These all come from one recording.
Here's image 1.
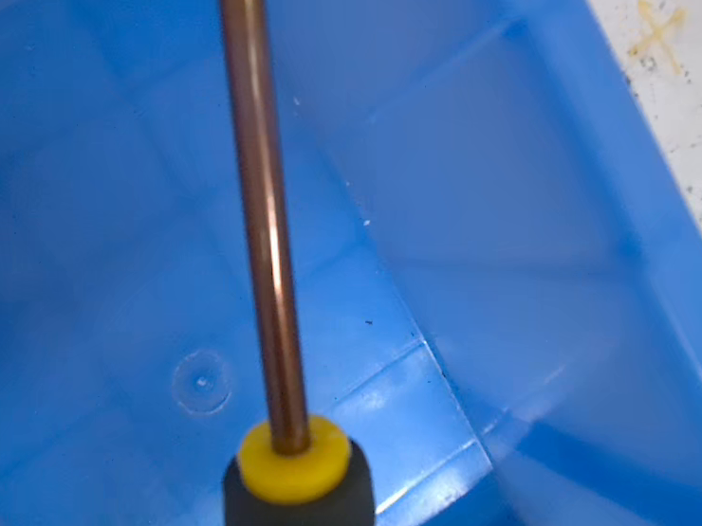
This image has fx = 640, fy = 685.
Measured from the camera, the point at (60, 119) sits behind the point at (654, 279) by 2.9 inches.
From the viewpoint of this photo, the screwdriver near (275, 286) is 3.4 inches away.
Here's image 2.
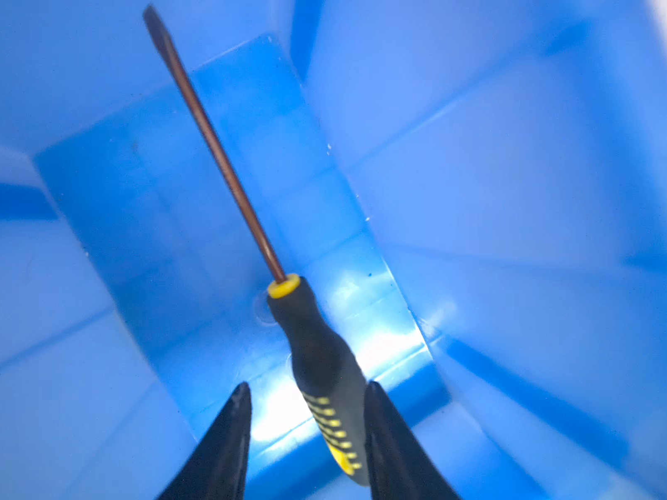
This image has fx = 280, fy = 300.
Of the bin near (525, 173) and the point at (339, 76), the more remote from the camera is the point at (339, 76).
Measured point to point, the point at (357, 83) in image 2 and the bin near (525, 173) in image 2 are 2.3 inches apart.
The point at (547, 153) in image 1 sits 4.1 inches from the camera.
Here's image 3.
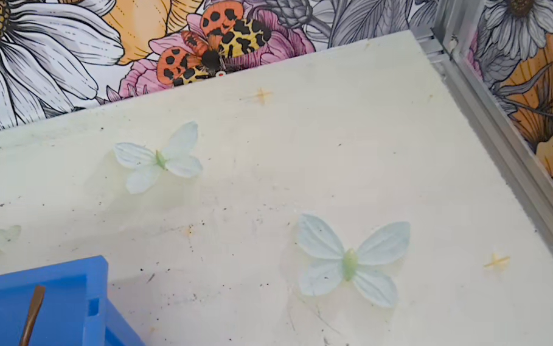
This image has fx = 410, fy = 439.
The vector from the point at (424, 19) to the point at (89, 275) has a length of 20.6 inches.
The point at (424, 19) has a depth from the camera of 23.5 inches.
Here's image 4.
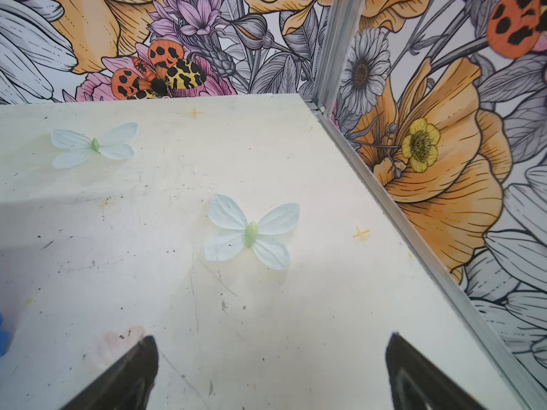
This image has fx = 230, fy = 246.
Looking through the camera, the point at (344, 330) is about 7.4 inches away.
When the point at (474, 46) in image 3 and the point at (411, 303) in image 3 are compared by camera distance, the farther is the point at (474, 46) in image 3.
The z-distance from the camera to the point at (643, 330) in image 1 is 4.3 inches.
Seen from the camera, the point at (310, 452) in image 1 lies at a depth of 3.6 inches.
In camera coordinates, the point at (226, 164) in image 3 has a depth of 17.9 inches.
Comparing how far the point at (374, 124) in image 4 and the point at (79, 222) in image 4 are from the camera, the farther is the point at (374, 124) in image 4.
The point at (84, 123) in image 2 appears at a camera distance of 4.5 inches.
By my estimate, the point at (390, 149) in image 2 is 3.8 inches from the camera.
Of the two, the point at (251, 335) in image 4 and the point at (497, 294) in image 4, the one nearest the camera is the point at (251, 335) in image 4.
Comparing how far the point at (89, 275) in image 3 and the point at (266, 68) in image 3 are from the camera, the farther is the point at (266, 68) in image 3.
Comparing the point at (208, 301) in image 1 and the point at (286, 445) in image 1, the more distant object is the point at (208, 301) in image 1.
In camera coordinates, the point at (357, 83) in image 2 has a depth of 3.7 inches.
